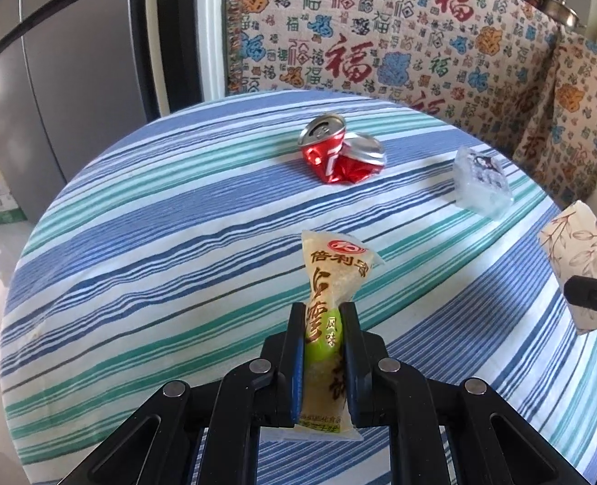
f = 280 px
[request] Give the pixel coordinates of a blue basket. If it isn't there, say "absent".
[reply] absent
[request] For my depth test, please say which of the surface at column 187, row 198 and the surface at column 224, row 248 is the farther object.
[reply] the surface at column 187, row 198
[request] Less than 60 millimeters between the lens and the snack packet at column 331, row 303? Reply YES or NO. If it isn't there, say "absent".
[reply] NO
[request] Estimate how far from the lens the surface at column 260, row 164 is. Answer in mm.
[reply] 267 millimeters
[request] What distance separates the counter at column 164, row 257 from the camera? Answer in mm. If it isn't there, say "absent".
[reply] 188 millimeters
